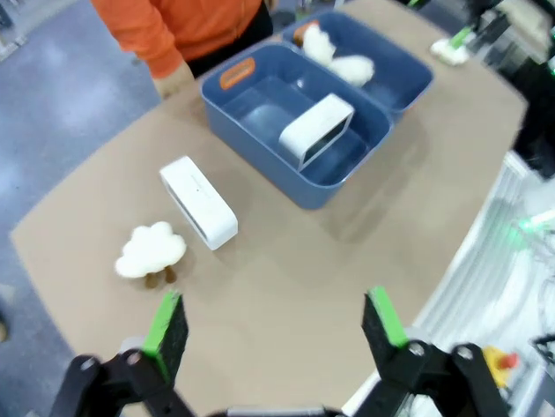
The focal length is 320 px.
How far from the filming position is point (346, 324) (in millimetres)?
446

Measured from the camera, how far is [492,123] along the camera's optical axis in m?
0.654

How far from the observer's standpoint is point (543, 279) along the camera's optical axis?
25.99 inches

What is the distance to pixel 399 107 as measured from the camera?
0.611m

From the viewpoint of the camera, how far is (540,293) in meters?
0.645

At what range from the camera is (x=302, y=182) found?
0.434 metres

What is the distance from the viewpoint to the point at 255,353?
42.0cm

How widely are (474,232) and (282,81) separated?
0.578 m

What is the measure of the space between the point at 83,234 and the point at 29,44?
9.063 feet

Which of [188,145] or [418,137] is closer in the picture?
[188,145]

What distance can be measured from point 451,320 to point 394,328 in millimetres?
636

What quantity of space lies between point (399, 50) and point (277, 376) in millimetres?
646

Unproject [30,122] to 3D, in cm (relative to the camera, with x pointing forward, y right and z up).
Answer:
(157.4, -159.8, 56.6)

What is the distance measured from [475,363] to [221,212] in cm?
37.3

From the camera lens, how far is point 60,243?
0.448m

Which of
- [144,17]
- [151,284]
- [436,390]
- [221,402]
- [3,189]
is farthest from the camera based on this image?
[3,189]

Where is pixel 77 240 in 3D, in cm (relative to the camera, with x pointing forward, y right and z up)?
(45.4, -32.9, -5.1)

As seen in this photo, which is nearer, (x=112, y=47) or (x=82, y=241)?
(x=82, y=241)

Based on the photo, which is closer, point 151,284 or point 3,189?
point 151,284

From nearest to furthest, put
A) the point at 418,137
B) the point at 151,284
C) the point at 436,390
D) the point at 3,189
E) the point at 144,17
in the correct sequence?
1. the point at 436,390
2. the point at 151,284
3. the point at 144,17
4. the point at 418,137
5. the point at 3,189

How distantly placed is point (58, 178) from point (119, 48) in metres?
1.064

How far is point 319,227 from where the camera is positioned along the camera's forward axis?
1.649 ft

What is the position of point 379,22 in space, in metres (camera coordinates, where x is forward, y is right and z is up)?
(0.768, 0.288, 0.527)
